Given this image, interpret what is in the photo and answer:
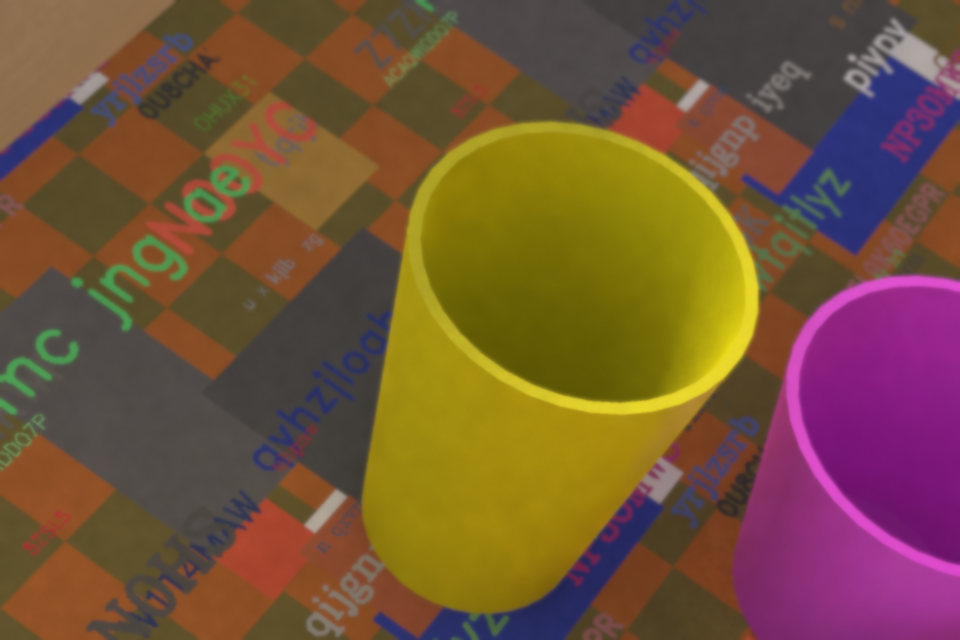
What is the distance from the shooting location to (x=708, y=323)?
59.6cm

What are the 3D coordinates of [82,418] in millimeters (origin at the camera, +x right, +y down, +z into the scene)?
(-100, 25, 646)

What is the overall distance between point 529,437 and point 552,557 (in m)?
0.06

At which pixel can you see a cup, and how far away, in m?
(563, 312), 0.635 m

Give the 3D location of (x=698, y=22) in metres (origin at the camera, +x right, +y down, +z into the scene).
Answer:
(0.066, -0.090, 0.782)

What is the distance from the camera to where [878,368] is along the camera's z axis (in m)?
0.65

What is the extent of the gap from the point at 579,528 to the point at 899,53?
0.25m

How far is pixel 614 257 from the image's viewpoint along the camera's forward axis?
61.8 centimetres

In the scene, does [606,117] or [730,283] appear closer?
[730,283]

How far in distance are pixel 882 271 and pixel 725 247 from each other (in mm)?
162

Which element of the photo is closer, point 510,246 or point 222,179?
point 510,246

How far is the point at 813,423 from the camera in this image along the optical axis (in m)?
0.66

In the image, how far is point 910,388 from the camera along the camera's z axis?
657mm

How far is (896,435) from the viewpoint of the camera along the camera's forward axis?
2.193 ft

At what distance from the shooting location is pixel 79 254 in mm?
675

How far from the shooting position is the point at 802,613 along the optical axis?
629 mm

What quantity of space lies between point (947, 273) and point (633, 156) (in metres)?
0.18

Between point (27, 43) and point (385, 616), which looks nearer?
point (385, 616)
